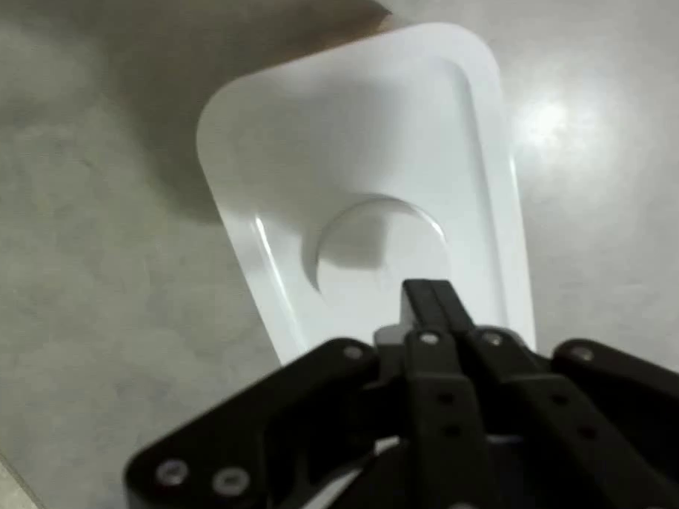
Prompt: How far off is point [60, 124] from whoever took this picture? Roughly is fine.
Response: From the viewpoint of this photo, point [60, 124] is 348 mm away.

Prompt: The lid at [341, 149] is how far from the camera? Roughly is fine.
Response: Seen from the camera, the lid at [341, 149] lies at a depth of 182 mm.

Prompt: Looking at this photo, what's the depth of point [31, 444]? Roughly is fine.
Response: The photo places point [31, 444] at a depth of 480 mm.

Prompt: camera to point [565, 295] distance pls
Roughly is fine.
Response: Point [565, 295] is at a depth of 410 mm.

